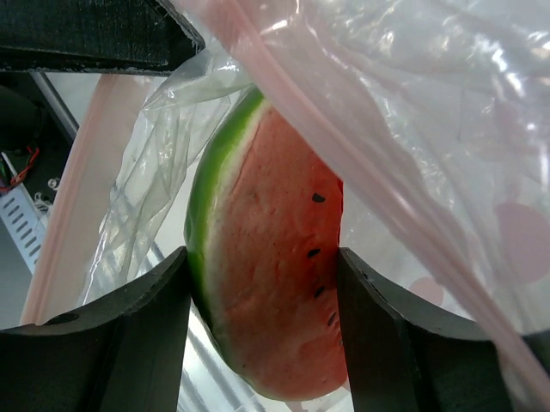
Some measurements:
<question>Which is nearest the camera out of the spot at [506, 217] and the spot at [278, 375]?</question>
<answer>The spot at [278, 375]</answer>
<question>The spot at [539, 128] — depth?</question>
<answer>0.272 m</answer>
<question>Say how far the spot at [3, 144] is from the melon slice located at [275, 326].</question>
<answer>0.378 m</answer>
<question>How far would I have to move to get from the spot at [306, 178] to the spot at [539, 128] in a straight line?</question>
<answer>0.262 m</answer>
<question>Tell me the distance from the viewpoint to the melon slice located at [275, 326].</question>
<answer>0.124 m</answer>
<question>Guess how far the spot at [306, 178] is from the lens.</question>
<answer>0.118 m</answer>
<question>From this vantage point, how far off is the spot at [3, 144]?</question>
<answer>0.348 m</answer>
<question>How far into the scene is the spot at [149, 371], counting from the camera?</question>
<answer>0.090 m</answer>
